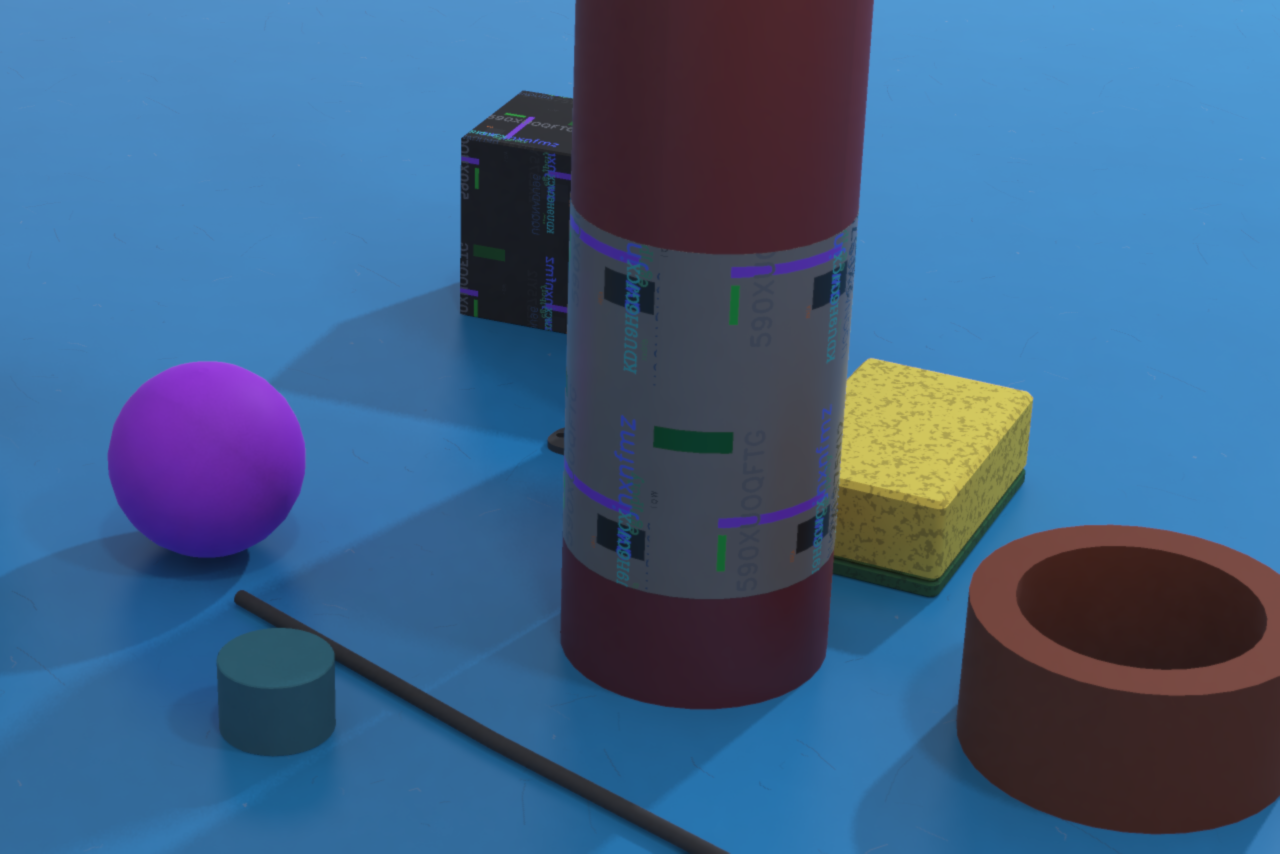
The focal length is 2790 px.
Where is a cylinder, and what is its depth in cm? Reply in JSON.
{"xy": [276, 691], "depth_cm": 83.7}
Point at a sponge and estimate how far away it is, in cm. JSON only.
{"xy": [923, 472], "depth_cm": 95.3}
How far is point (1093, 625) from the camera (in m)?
0.90
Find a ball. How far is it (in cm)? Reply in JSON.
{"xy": [206, 459], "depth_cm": 91.8}
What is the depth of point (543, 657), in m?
0.91
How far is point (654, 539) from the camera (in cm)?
85.6
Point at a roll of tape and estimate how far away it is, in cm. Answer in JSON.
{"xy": [1120, 717], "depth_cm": 81.0}
